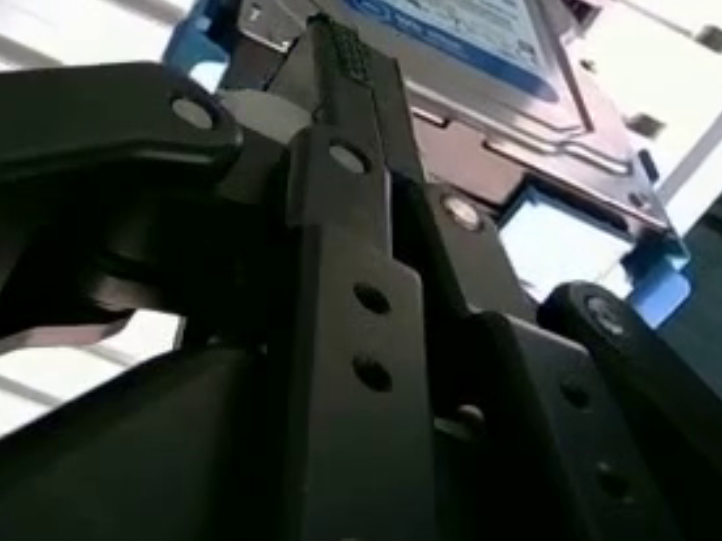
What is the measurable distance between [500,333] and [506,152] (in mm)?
110

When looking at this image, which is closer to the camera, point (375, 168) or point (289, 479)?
point (289, 479)

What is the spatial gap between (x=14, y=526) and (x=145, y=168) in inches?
1.84

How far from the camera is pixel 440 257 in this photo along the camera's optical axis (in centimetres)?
11.9

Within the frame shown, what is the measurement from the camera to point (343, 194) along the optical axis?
11.6 cm

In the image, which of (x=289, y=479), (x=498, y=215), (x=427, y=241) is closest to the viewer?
(x=289, y=479)

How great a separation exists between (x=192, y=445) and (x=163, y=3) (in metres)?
0.29

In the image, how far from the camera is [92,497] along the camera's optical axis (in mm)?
73

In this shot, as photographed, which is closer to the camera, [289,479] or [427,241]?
[289,479]

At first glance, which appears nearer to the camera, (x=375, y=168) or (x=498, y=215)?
(x=375, y=168)

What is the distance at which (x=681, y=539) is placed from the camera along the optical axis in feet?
0.29

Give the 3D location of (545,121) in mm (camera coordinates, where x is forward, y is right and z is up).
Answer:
(227, 40, 33)

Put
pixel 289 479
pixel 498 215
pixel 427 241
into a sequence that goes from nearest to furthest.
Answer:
pixel 289 479
pixel 427 241
pixel 498 215

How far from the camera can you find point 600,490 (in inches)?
3.51

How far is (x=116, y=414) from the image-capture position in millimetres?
81

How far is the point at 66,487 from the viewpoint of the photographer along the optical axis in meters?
0.07

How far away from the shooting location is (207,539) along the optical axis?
0.07m

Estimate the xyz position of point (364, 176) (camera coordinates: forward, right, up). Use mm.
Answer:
(123, 0, 11)

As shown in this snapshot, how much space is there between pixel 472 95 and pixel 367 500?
0.500 feet

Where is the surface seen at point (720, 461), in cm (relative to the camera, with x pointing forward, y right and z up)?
(11.0, 3.6, -1.9)

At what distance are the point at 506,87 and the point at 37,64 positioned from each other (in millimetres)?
202

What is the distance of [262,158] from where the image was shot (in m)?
0.12
